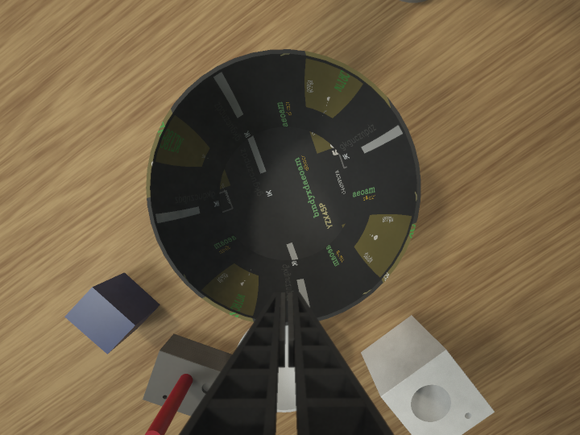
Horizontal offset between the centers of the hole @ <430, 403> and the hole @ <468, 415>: 4 cm
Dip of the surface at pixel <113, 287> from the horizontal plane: 90 degrees
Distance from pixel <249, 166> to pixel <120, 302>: 20 cm
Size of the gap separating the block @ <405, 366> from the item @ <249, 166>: 11 cm
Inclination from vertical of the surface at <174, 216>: 6 degrees
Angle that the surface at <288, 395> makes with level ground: 66 degrees
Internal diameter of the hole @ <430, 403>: 4 cm
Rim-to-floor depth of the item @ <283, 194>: 10 cm
